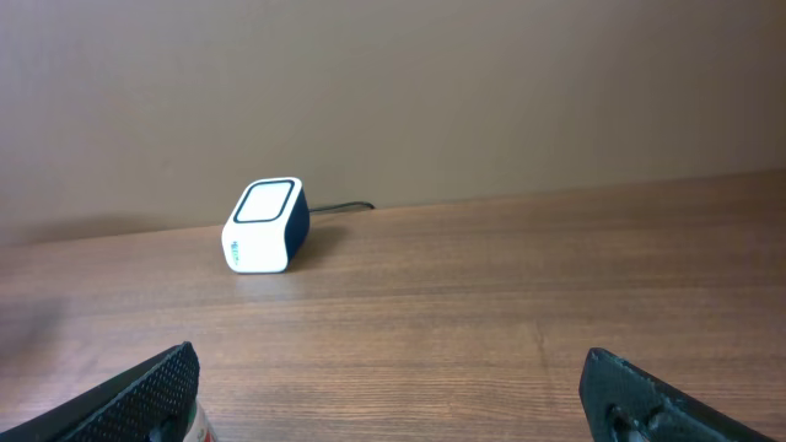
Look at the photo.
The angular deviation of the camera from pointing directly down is 64 deg.
